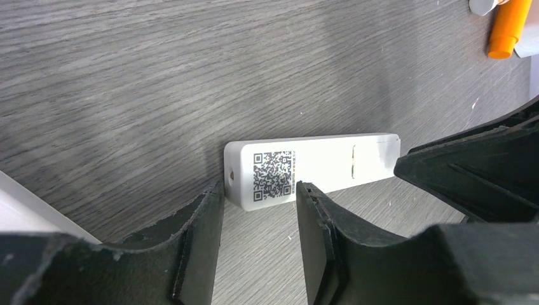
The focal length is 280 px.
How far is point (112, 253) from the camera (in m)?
0.042
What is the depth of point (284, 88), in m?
0.173
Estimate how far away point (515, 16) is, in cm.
35.2
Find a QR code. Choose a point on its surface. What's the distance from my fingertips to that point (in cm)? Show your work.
Where the fingertips would meet: at (263, 187), depth ≈ 14.9 cm
QR code: at (274, 177), depth ≈ 14.7 cm
Forward = object depth − fingertip depth = 14.7 − 14.9 = -0.2 cm
Right of the fingertips ≈ 0.6 cm
Down from the fingertips ≈ -0.5 cm
Total distance = √(forward² + right² + down²) = √((-0.2)² + 0.6² + (-0.5)²) = 0.8 cm
